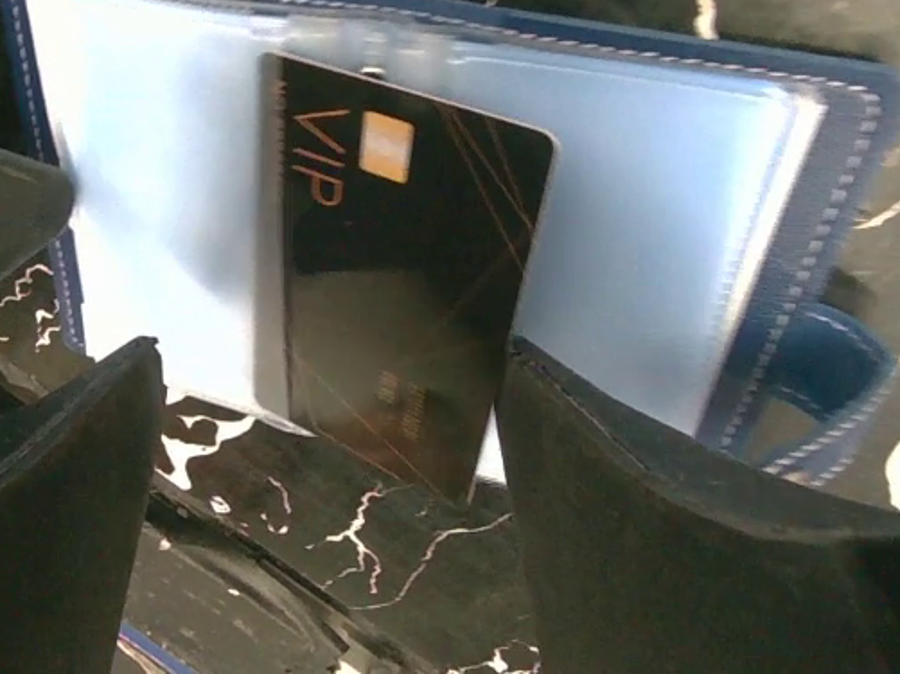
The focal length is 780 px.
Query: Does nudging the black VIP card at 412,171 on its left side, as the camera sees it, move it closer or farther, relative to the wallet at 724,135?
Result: closer
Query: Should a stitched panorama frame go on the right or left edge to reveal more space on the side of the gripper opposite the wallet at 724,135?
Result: left
